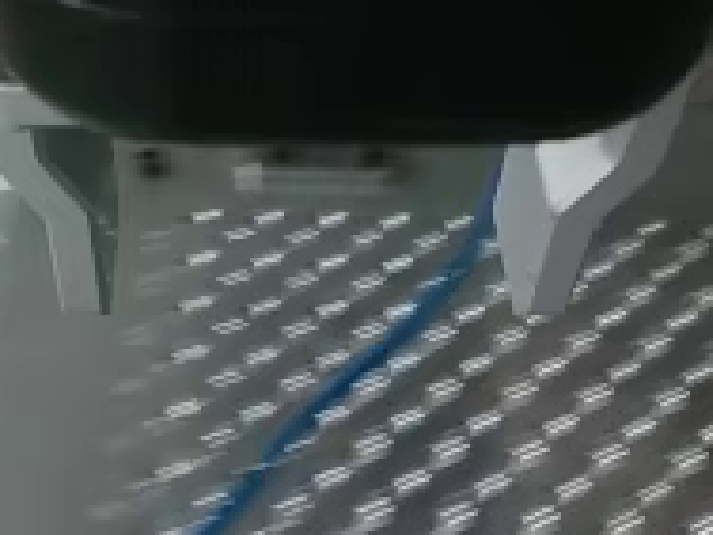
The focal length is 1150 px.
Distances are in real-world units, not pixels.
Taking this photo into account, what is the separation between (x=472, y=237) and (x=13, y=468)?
0.522 ft

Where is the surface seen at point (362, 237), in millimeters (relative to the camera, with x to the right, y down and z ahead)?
(2, -10, 366)

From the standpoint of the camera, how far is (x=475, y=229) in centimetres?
37.1

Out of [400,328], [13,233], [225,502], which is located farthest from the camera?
[13,233]

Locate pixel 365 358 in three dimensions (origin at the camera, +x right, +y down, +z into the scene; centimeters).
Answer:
(0.3, 2.6, 32.8)

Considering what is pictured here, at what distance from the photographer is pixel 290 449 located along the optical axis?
0.303 meters

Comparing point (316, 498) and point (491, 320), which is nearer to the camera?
point (316, 498)

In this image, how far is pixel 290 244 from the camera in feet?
1.183

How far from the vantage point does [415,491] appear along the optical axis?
296 millimetres

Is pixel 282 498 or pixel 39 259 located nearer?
pixel 282 498

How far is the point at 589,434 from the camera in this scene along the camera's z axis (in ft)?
1.030

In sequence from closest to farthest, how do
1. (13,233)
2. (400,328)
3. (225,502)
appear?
(225,502)
(400,328)
(13,233)

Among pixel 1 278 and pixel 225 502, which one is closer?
pixel 225 502

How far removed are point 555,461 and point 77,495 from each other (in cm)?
12.3

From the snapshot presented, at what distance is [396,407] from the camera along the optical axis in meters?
0.315

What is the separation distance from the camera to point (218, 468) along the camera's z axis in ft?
0.971

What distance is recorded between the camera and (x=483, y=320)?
0.342m

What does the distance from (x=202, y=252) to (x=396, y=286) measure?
61 millimetres

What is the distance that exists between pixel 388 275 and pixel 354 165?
0.054m

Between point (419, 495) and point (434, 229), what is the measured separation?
10.2 cm

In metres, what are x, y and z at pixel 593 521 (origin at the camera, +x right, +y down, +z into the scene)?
(0.057, 0.062, 0.294)

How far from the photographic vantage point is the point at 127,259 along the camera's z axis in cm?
35.1

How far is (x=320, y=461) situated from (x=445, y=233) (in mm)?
99
